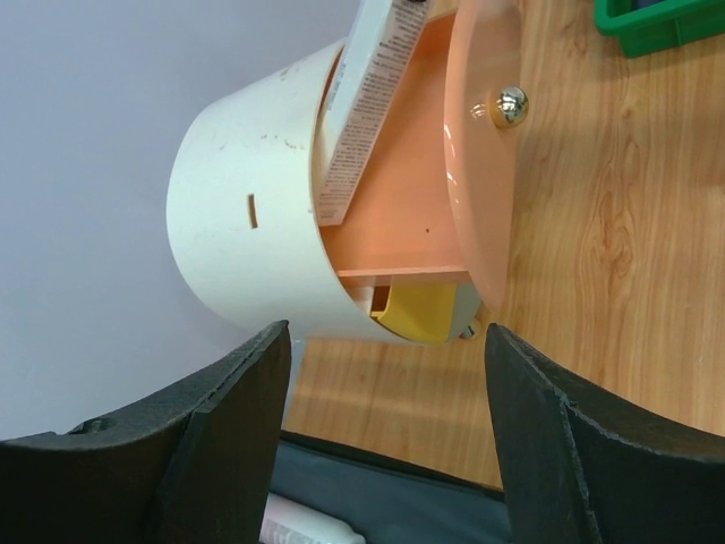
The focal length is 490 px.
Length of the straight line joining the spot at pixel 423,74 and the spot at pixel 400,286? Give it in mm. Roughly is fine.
163 mm
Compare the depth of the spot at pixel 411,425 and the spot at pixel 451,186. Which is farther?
the spot at pixel 411,425
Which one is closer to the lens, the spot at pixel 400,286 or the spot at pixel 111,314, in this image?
the spot at pixel 400,286
